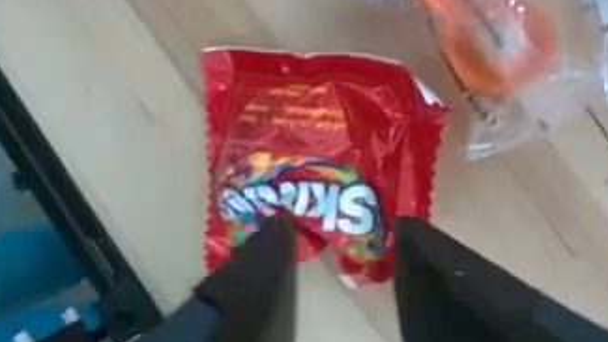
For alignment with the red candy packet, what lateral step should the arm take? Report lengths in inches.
Left by 0.2 in.

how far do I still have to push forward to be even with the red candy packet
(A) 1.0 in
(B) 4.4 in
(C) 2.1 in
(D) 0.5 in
(C)

